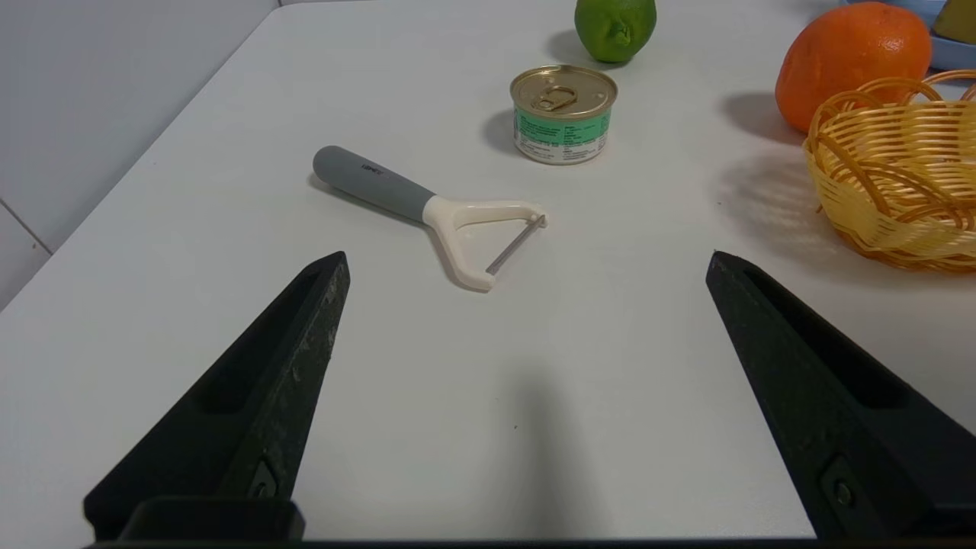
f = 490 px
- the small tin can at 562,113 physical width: 57 mm
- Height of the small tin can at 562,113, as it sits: 36 mm
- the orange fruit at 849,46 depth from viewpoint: 271 mm
